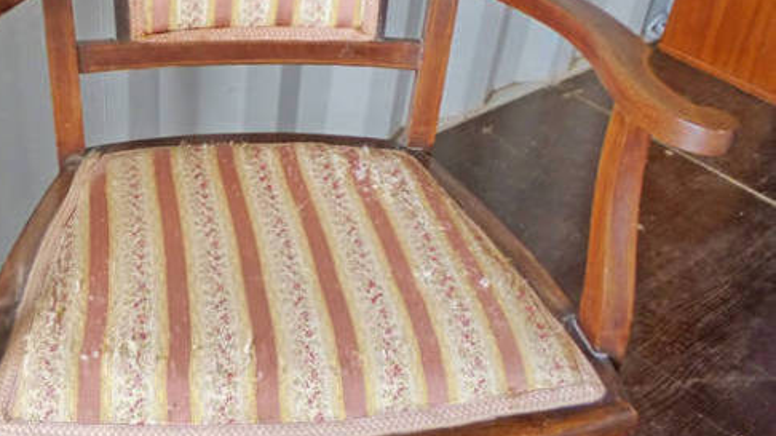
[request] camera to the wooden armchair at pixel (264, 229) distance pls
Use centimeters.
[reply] 99.0 cm
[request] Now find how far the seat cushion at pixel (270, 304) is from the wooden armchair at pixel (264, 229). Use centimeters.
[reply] 9.0 cm
